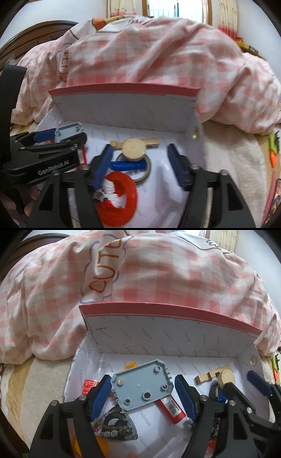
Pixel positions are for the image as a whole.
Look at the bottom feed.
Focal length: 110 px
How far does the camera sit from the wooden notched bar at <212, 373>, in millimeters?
132 millimeters

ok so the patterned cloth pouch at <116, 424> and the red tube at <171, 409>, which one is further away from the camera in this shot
the red tube

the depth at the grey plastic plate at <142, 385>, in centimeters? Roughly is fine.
11 centimeters

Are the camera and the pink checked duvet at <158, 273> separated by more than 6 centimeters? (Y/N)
Y

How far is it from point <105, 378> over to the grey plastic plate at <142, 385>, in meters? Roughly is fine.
0.04 meters

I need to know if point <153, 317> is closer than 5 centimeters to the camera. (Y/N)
N

